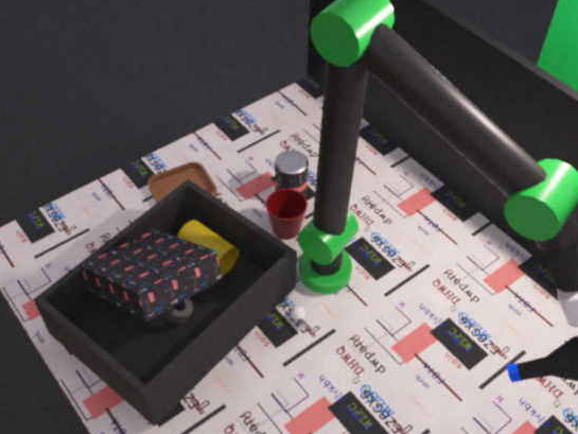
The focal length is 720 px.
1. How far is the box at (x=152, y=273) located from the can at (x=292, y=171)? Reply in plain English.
They're about 1.4 feet apart.
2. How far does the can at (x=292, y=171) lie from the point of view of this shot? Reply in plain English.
About 5.1 feet.
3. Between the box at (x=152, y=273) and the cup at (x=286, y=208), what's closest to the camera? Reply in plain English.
That's the box.
